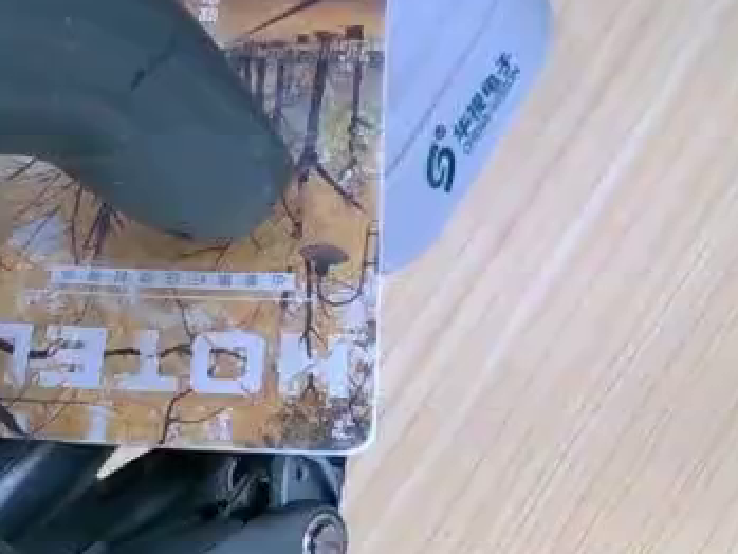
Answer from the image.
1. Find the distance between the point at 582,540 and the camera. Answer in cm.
About 23 centimetres.
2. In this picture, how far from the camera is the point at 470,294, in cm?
Its depth is about 22 centimetres.
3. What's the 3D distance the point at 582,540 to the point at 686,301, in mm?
They're about 67 millimetres apart.
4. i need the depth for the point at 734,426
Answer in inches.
About 10 inches from the camera.
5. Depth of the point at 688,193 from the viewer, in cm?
Roughly 25 centimetres from the viewpoint.
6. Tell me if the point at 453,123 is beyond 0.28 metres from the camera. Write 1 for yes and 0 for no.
0
